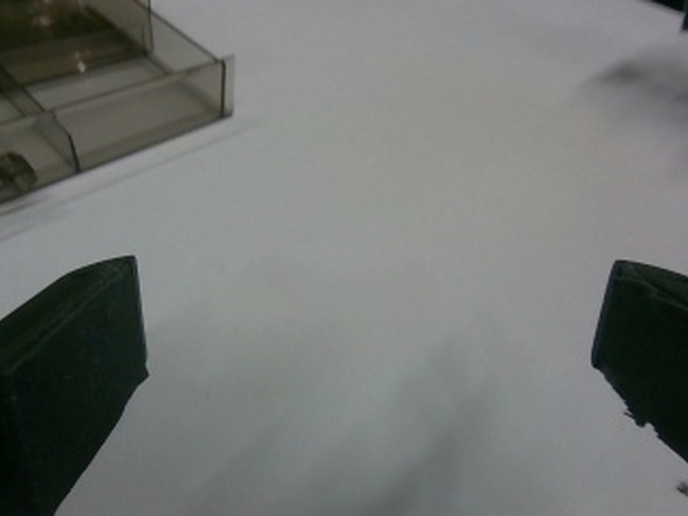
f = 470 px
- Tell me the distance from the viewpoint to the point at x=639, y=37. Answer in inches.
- about 17.0 inches
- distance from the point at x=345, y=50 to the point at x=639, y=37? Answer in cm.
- about 30.3 centimeters
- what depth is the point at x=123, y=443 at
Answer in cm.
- about 12.3 centimeters
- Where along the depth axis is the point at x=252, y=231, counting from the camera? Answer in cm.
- about 18.3 centimeters
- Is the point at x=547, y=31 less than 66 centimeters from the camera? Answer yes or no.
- yes
